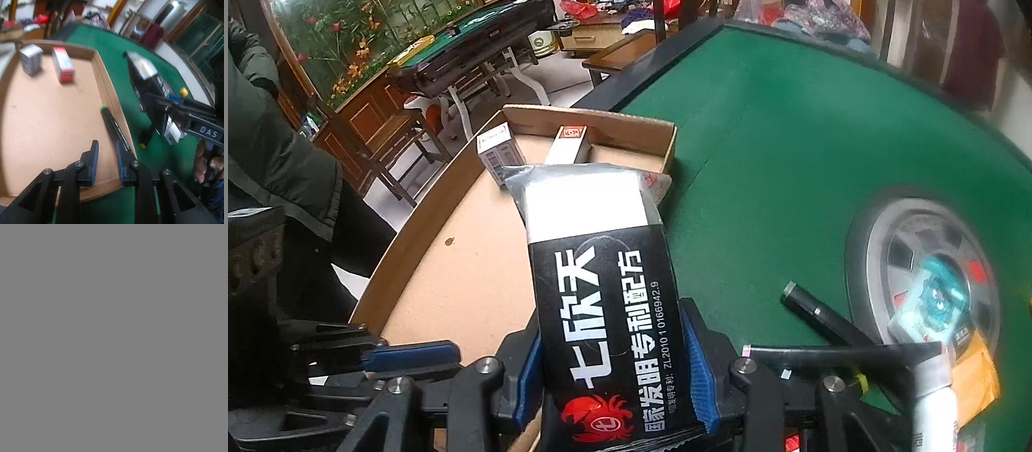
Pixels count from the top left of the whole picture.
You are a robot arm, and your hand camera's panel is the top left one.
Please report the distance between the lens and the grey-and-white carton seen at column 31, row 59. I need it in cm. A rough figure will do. approx. 12cm
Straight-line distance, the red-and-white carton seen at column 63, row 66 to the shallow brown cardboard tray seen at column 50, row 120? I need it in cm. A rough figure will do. approx. 10cm
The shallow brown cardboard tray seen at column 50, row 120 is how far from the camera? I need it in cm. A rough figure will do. approx. 13cm
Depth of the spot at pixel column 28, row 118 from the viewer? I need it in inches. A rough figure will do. approx. 5in
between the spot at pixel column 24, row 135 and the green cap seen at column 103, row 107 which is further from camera the green cap seen at column 103, row 107
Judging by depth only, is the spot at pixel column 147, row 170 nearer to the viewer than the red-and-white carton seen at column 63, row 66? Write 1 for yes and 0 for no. 1
